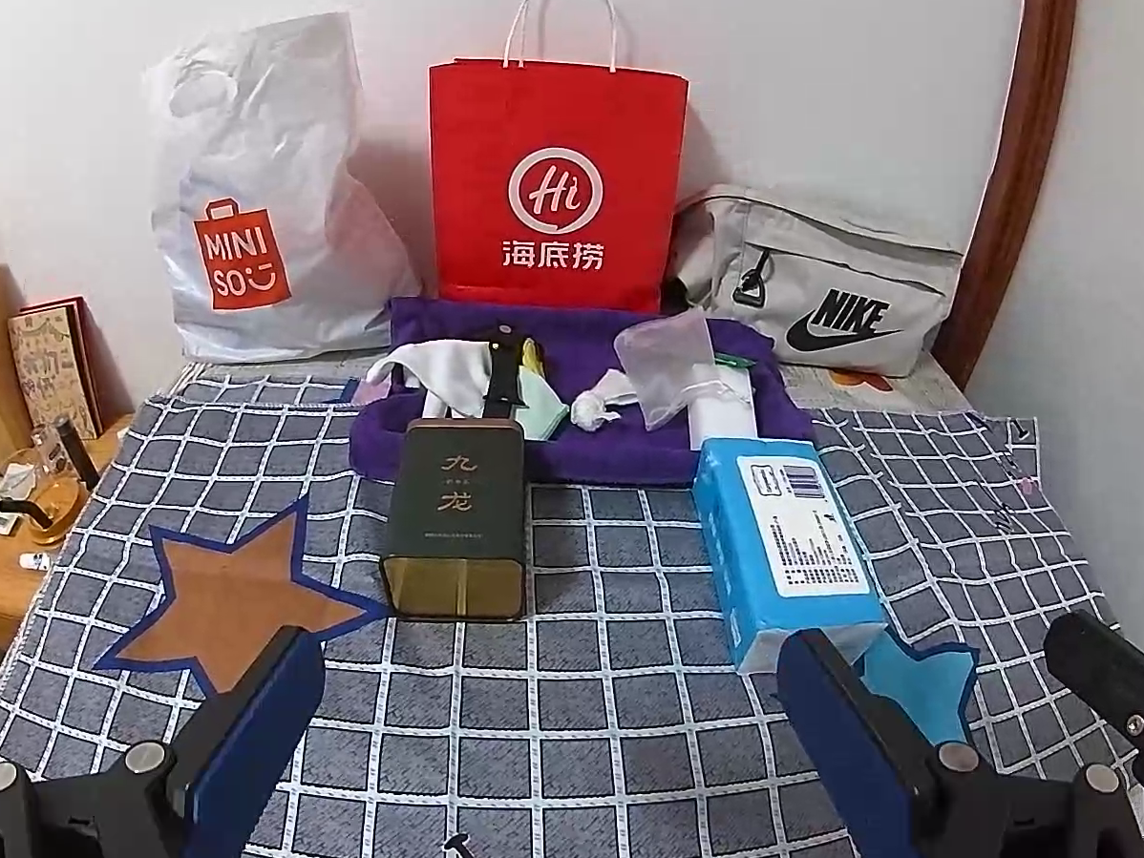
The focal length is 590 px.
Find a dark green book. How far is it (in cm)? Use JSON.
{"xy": [452, 559], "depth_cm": 30.5}
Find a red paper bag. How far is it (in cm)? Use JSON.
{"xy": [552, 158], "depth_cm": 46.7}
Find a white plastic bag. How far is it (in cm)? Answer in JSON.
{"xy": [286, 262], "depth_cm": 43.5}
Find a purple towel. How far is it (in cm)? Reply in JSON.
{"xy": [621, 451], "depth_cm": 41.3}
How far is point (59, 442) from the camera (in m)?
0.57
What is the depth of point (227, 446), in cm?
44.1
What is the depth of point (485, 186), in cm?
48.4
